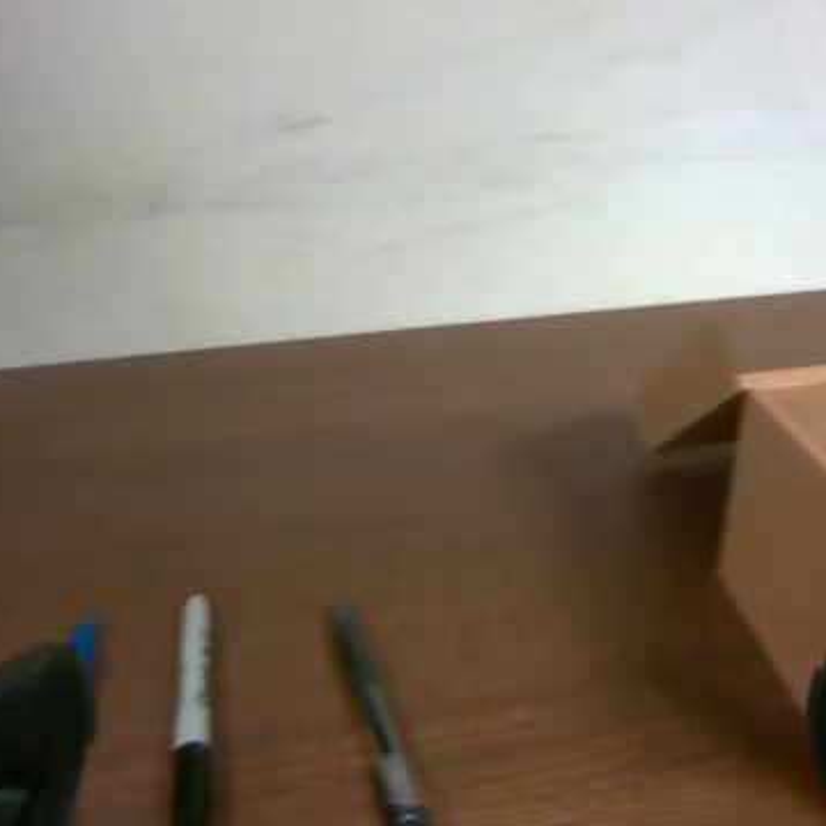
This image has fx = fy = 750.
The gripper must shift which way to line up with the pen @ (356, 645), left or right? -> left
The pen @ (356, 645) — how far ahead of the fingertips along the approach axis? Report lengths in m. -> 0.173
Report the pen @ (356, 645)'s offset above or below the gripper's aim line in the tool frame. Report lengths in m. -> down 0.158
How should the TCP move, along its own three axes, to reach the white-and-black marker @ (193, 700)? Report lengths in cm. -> left 10.6; down 15.9; forward 14.2
